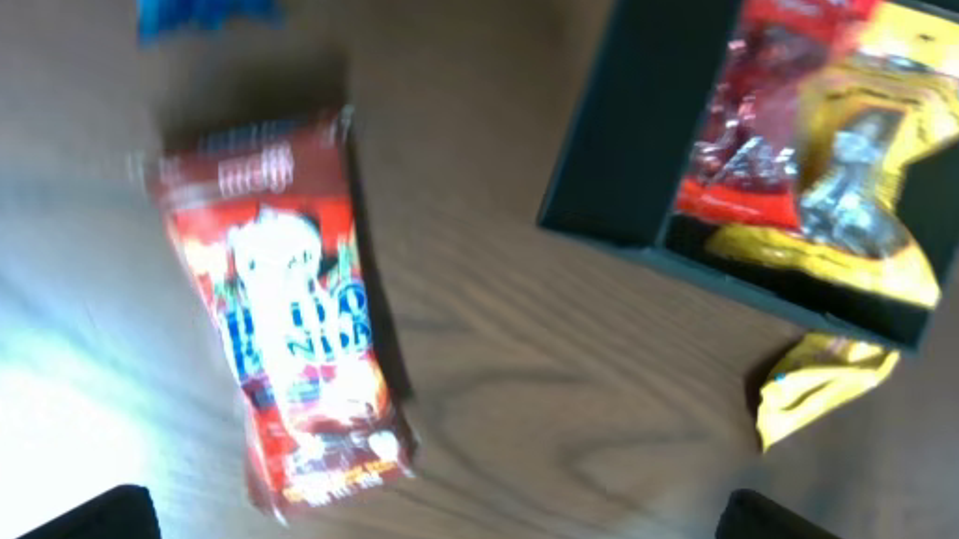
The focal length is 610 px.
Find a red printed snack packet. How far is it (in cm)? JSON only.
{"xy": [250, 193], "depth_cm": 19.8}
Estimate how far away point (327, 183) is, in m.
0.205
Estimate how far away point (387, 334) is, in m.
0.284
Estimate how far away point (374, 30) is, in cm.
24.8
